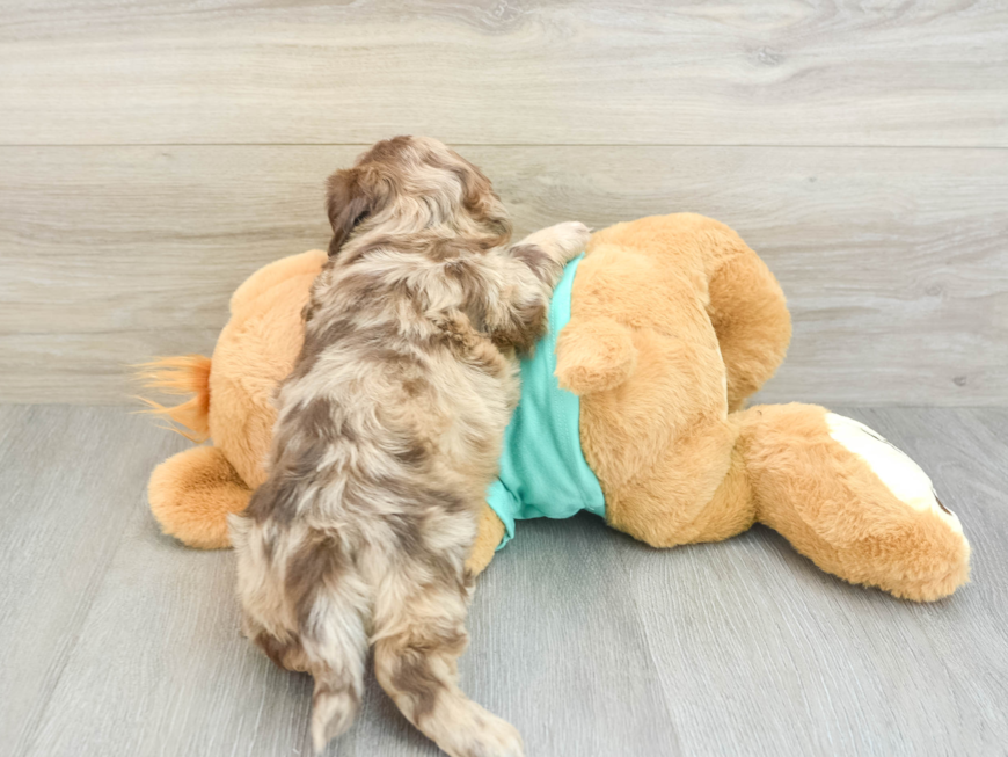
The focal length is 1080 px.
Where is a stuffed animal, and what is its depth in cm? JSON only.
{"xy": [611, 416], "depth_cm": 56.0}
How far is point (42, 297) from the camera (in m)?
0.734
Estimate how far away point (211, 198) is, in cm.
69.3
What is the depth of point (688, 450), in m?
0.570
